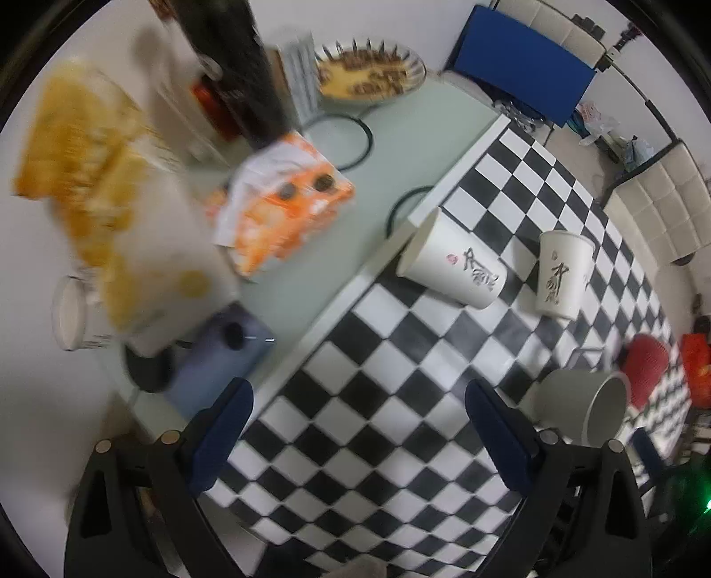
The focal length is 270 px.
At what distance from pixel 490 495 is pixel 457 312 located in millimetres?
234

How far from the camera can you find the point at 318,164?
0.806 ft

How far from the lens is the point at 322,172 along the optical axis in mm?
245

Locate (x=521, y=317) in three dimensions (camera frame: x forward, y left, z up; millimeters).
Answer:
(268, -184, -19)

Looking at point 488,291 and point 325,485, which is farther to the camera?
point 325,485

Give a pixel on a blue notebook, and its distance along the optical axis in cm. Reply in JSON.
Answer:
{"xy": [218, 369], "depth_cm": 26.7}

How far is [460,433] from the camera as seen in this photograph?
0.26 metres

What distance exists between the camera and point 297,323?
0.929ft

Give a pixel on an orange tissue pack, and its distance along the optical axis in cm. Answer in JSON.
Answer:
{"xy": [285, 205], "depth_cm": 24.2}

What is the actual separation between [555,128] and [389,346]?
178.9cm

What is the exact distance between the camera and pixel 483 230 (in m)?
0.28

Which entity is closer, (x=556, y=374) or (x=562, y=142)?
(x=556, y=374)

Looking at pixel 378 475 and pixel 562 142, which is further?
pixel 562 142

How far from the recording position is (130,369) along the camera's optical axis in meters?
0.27

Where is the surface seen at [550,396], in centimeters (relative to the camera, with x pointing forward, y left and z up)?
(22.7, -20.7, -10.3)

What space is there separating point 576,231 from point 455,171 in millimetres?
188

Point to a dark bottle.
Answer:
(236, 67)

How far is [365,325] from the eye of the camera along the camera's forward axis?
278mm

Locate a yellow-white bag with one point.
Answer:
(111, 209)

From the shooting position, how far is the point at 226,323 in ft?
0.87

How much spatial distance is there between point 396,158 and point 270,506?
0.46m
